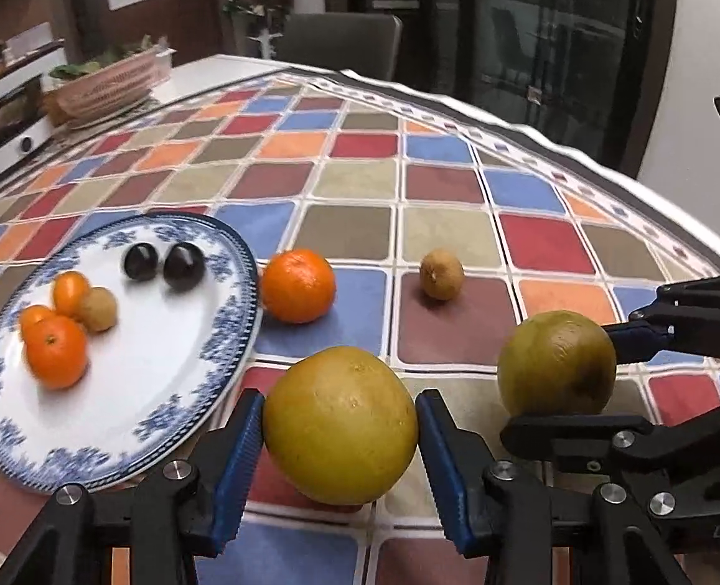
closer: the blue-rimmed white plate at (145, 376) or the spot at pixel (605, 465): the spot at pixel (605, 465)
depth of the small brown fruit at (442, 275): 20cm
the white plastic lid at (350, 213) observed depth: no white plastic lid in this image
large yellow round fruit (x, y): (341, 426)
